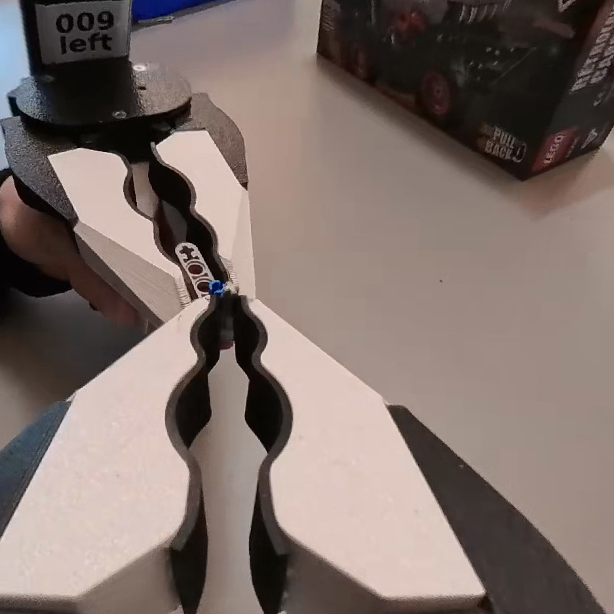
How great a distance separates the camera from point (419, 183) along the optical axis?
42.6 cm

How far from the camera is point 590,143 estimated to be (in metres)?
0.455

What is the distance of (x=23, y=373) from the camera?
27.7 centimetres

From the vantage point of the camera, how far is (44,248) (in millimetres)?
224

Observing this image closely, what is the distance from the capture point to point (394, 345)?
31.6 centimetres

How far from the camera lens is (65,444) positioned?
0.078 m

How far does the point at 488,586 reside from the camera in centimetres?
6.7

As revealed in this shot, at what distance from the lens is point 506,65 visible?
40.7 cm

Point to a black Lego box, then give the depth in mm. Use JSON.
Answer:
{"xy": [506, 26], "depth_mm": 397}

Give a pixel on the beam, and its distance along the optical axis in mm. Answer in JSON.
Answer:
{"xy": [191, 261], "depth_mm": 169}
